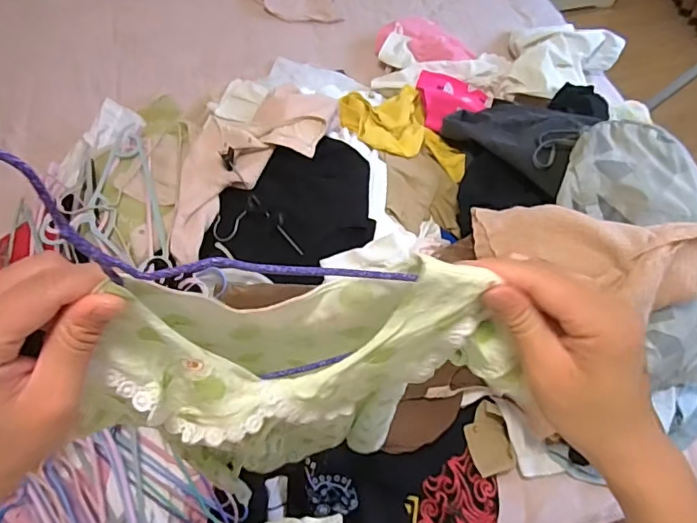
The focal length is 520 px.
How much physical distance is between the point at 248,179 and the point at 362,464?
1.743 feet

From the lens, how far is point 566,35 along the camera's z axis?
3.991ft

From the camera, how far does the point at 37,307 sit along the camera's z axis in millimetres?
237

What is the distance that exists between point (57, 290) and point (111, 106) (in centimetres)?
103.4

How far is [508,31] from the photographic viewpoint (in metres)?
1.336

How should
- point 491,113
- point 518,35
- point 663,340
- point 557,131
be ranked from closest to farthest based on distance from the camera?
point 663,340
point 557,131
point 491,113
point 518,35

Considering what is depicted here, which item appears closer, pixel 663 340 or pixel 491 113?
pixel 663 340

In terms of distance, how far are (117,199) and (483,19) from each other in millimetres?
1062

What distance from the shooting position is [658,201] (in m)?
0.855

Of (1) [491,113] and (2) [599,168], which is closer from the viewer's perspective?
(2) [599,168]

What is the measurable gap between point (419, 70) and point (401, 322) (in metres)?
1.075

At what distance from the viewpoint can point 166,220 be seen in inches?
36.21

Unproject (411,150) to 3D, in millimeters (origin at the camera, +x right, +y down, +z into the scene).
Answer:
(130, -229, 1054)

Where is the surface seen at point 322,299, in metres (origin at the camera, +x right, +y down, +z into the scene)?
(-0.016, 0.022, 0.317)

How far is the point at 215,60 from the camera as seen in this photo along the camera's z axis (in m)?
1.331

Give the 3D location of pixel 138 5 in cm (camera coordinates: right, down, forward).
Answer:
(-59.6, -72.8, 139.8)

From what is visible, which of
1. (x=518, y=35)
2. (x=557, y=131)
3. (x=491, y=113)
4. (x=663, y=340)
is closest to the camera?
(x=663, y=340)

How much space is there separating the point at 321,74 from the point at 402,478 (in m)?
0.955

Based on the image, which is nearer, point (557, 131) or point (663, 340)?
point (663, 340)

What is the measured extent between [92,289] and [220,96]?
34.63 inches

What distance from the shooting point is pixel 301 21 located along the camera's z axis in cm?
138.3

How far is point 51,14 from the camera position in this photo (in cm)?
133.6

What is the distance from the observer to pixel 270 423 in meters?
0.503
